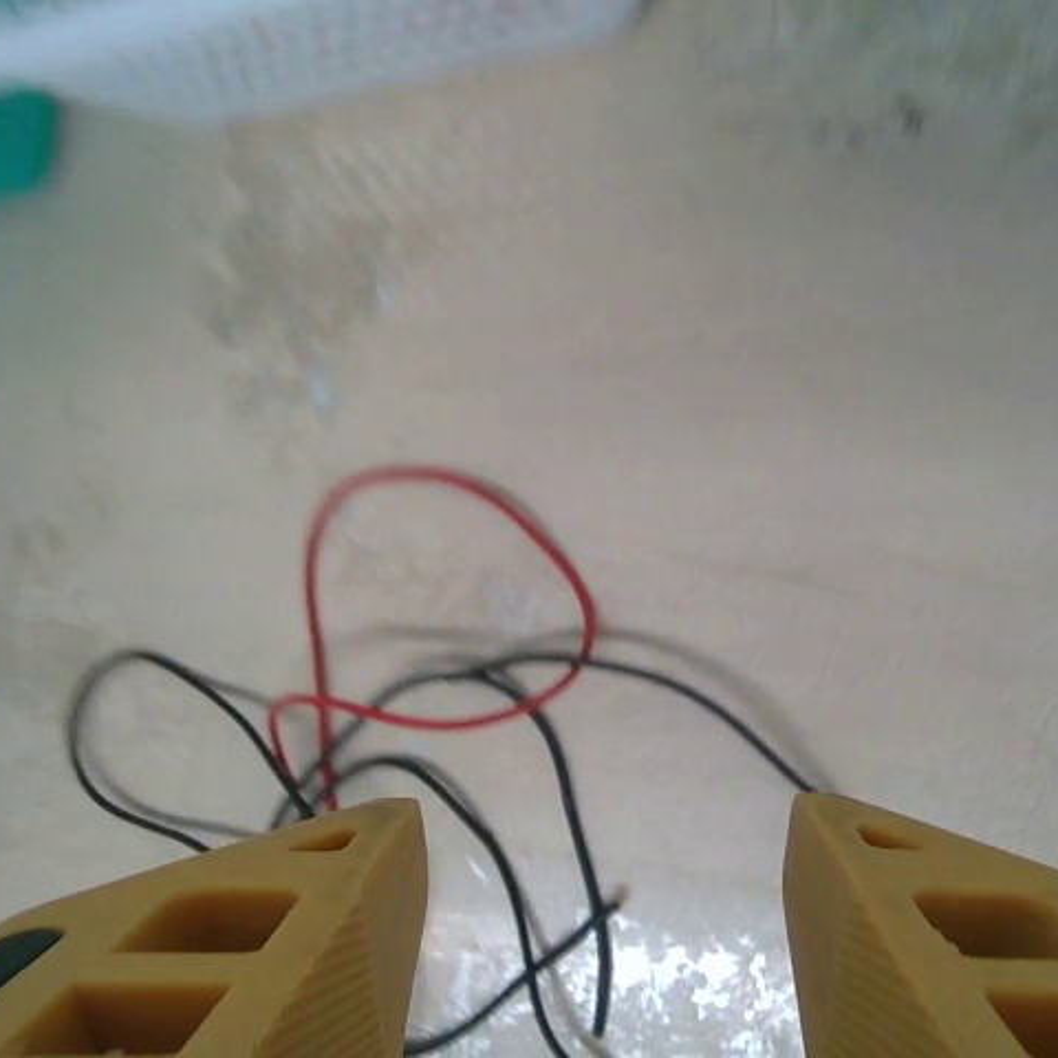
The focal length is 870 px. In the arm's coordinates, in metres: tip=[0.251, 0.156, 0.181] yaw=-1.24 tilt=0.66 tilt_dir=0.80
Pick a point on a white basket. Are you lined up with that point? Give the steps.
White basket: at (325, 56)
Where the gripper would land if lowered vertically: (804, 705)
Gap right in the image ~ -0.140 m
Gap up in the image ~ 0.206 m
Image right, in the arm's axes = (cos(yaw), sin(yaw)) = (cos(-1.24), sin(-1.24)) = (0.325, -0.946)
Image up, in the arm's axes = (-sin(yaw), cos(yaw)) = (0.946, 0.325)
Move = gap right * image right + gap up * image up = -0.140 * (0.325, -0.946) + 0.206 * (0.946, 0.325) = (0.149, 0.199) m
New position = tip + move = (0.251, 0.156) + (0.149, 0.199) = (0.400, 0.355) m
Distance to move = sqrt(0.149**2 + 0.199**2) = 0.249 m
Lined up (within 0.02 m)? 0.249 >= 0.02, so no
